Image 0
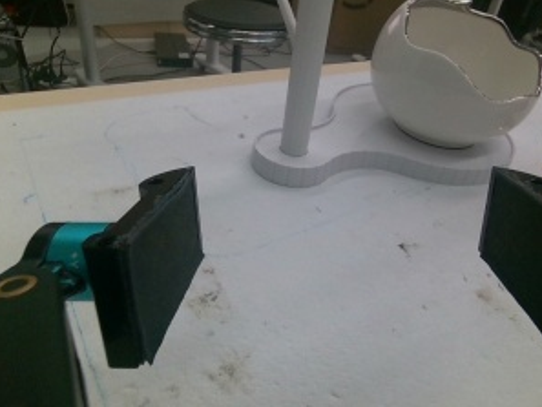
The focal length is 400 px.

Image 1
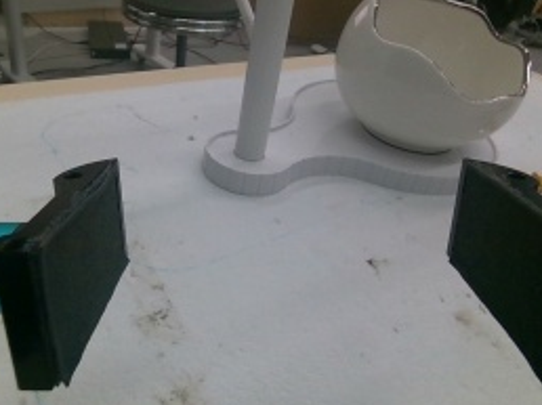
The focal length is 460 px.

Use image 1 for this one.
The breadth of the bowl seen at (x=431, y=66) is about five inches.
